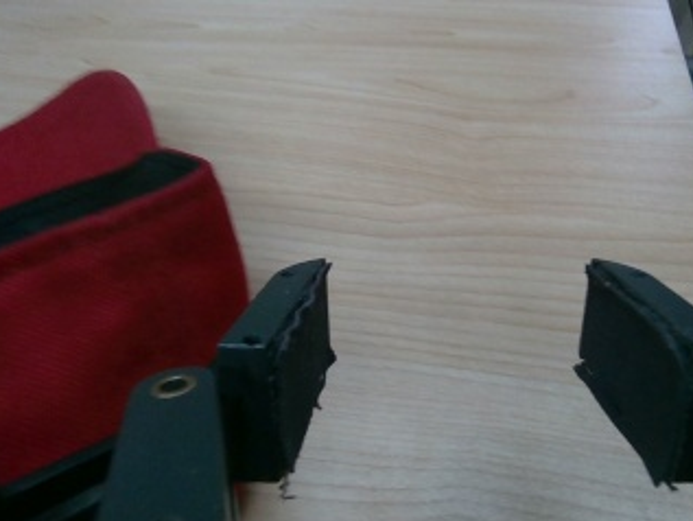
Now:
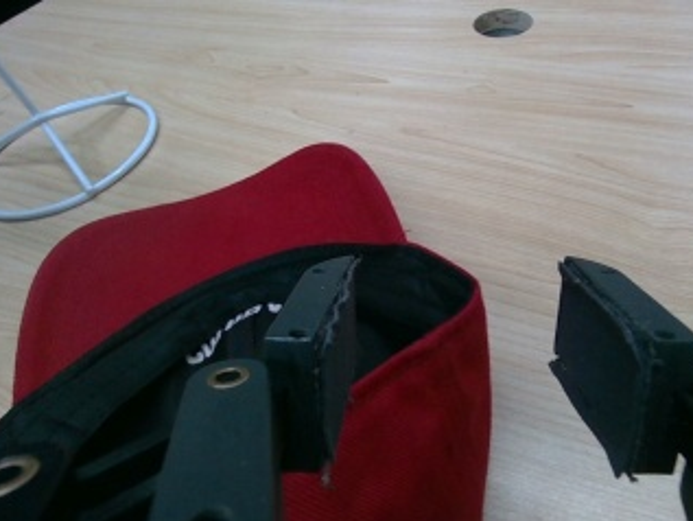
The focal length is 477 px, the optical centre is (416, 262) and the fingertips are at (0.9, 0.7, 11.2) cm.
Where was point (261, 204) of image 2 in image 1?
[16, 151]
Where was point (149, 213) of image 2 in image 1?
out of view
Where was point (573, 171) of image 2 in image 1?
[391, 95]
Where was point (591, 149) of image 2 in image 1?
[411, 74]
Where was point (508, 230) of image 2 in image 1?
[316, 156]
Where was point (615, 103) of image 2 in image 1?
[438, 32]
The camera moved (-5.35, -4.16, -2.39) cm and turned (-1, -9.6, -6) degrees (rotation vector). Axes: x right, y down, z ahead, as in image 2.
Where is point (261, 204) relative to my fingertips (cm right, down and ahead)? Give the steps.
Same point in image 1: (16, 151)
Lens distortion: small
Corrected for the turn = (16, 151) rotated by (1, 9.6, 6) degrees = (147, 122)
Disparity in x = 147 - 261 = -114 px
Pixels from centre = 147 - 416 = -269 px
Depth = (focal length × move right - pixels from centre × move ahead) / disparity = (477 × (-5.35) - (-269) × (-2.39)) / (-114) = (-2551.95 - 642.91) / (-114) = -3194.86 / (-114) = 28.0 cm
Right of the camera = (x - centre x) × depth / focal length = (261 - 416) × 28.0 / 477 = -9.1 cm
Down from the camera = (y - centre y) × depth / focal length = (204 - 262) × 28.0 / 477 = -3.4 cm
From the fingertips = (right, down, depth) - fingertips = (-9.1, -3.4, 28.0) - (0.9, 0.7, 11.2) = (-10.0, -4.1, 16.8) cm
If I closed now, would that point be between the fingertips? no
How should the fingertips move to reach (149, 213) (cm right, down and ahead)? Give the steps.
Same point in image 1: out of view, so can't triangulate
Depth by eye ≈ 28.0 cm
Right of the camera = (x - centre x) × depth / focal length = (149 - 416) × 28.0 / 477 = -15.7 cm
Down from the camera = (y - centre y) × depth / focal length = (213 - 262) × 28.0 / 477 = -2.9 cm
From the fingertips = (right, down, depth) - fingertips = (-15.7, -2.9, 28.0) - (0.9, 0.7, 11.2) = (-16.6, -3.6, 16.8) cm
If I closed now, would that point be between the fingertips? no
